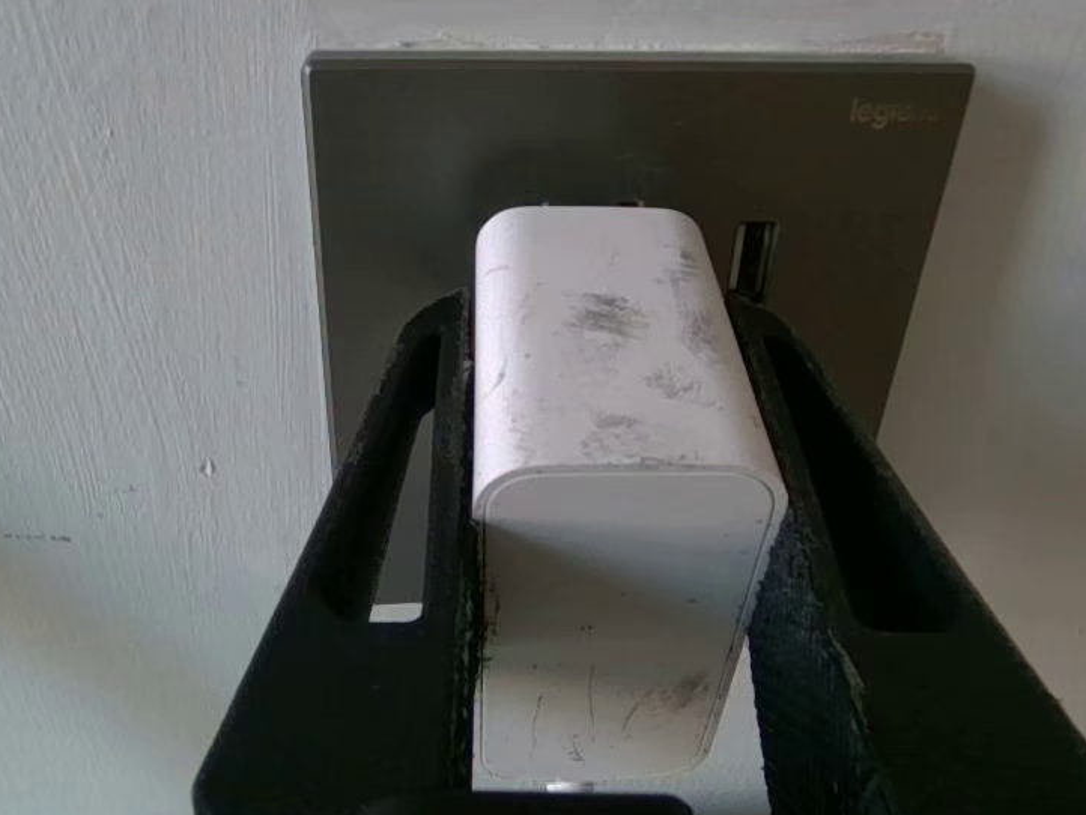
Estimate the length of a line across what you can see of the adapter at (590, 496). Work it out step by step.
Actual size ≈ 2.9 cm
Edges: (473, 496), (787, 496)
Size in pixels = 787 - 473 = 314 px
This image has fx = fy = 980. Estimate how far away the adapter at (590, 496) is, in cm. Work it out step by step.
Distance = focal length · actual size / size in pixels = 980 · 2.9 / 314 = 9.1 cm
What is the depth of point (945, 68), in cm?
12.4
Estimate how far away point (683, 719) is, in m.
0.11
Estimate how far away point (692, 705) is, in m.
0.11
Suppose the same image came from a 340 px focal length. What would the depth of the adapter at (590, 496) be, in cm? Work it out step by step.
Distance = focal length · actual size / size in pixels = 340 · 2.9 / 314 = 3.1 cm
